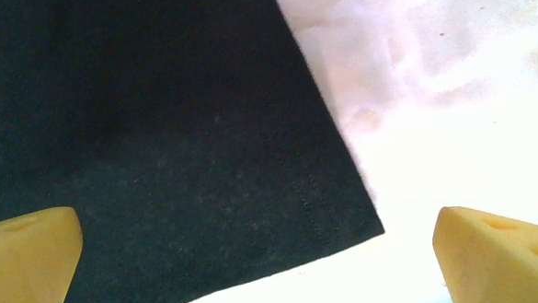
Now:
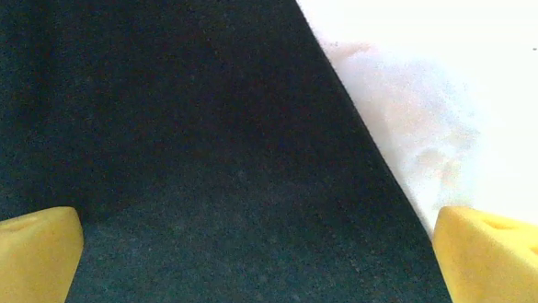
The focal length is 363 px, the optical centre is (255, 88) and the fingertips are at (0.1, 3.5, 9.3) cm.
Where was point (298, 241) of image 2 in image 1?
[259, 177]
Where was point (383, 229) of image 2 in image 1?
[327, 170]
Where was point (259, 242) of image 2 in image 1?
[228, 177]
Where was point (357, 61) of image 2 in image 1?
[315, 30]
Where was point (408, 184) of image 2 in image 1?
[347, 134]
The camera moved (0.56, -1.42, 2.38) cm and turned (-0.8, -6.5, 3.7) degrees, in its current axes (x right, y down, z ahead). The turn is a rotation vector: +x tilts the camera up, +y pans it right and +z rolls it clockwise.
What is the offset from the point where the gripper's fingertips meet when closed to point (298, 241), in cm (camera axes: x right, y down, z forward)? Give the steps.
Match in image 1: (259, 177)
Lens distortion: small
Without the rotation = (259, 177) rotated by (0.8, 6.5, -3.7) degrees = (306, 171)
Shift in y = 171 - 241 = -70 px
Pixels from centre = 171 - 88 = 83 px
Depth = (focal length * move down - pixels from centre * move ahead) / shift = (363 * (-1.42) - 83 * 2.38) / (-70) = (-515.46 - 197.54) / (-70) = -713 / (-70) = 10.2 cm
Right of the camera = (x - centre x) * depth / focal length = (298 - 255) * 10.2 / 363 = 1.2 cm
Down from the camera = (y - centre y) * depth / focal length = (241 - 88) * 10.2 / 363 = 4.3 cm
Offset = (right, down, depth) - fingertips = (1.2, 4.3, 10.2) - (0.1, 3.5, 9.3) = (1.1, 0.8, 0.9) cm
Is that point where the fingertips would close? maybe
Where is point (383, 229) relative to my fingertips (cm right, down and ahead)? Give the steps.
Match in image 1: (327, 170)
Lens distortion: small
Without the rotation = (327, 170) rotated by (0.8, 6.5, -3.7) degrees = (376, 161)
Shift in y = 161 - 229 = -68 px
Pixels from centre = 161 - 88 = 73 px
Depth = (focal length * move down - pixels from centre * move ahead) / shift = (363 * (-1.42) - 73 * 2.38) / (-68) = (-515.46 - 173.74) / (-68) = -689.2 / (-68) = 10.1 cm
Right of the camera = (x - centre x) * depth / focal length = (383 - 255) * 10.1 / 363 = 3.6 cm
Down from the camera = (y - centre y) * depth / focal length = (229 - 88) * 10.1 / 363 = 3.9 cm
Offset = (right, down, depth) - fingertips = (3.6, 3.9, 10.1) - (0.1, 3.5, 9.3) = (3.5, 0.4, 0.8) cm
Is that point where the fingertips would close? maybe
